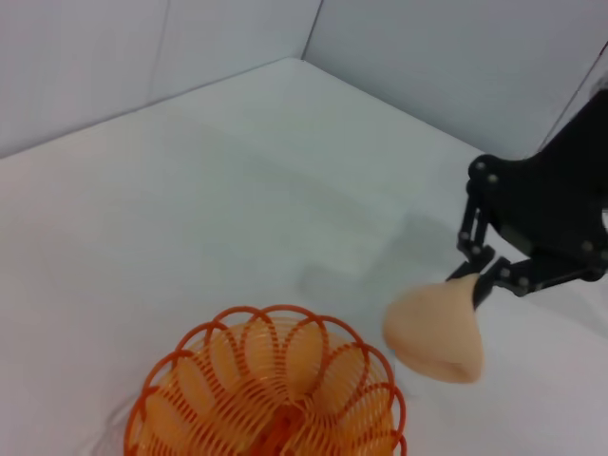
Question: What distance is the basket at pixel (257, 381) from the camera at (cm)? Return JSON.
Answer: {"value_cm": 34.7}

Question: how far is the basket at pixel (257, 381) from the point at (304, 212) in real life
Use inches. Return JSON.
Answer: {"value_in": 9.3}

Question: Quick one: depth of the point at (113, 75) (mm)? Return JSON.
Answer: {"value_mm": 534}

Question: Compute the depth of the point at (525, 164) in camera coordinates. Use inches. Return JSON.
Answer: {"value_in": 12.9}

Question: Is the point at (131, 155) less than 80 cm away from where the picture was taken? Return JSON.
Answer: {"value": true}

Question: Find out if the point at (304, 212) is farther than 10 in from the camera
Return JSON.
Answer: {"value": true}

